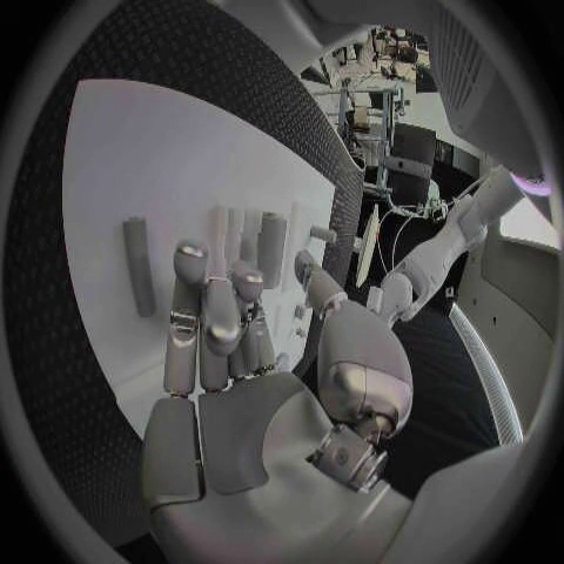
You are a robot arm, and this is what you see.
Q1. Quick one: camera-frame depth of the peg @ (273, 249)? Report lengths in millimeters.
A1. Approximately 150mm.

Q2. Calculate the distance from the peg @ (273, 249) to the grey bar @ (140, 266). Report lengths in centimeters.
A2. Approximately 11.1cm.

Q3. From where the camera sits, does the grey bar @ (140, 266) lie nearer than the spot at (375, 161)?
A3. Yes.

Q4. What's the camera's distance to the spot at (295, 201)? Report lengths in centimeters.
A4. Approximately 20.2cm.

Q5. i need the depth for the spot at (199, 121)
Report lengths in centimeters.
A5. Approximately 8.4cm.

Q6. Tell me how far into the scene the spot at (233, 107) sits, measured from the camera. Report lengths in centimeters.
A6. Approximately 9.9cm.

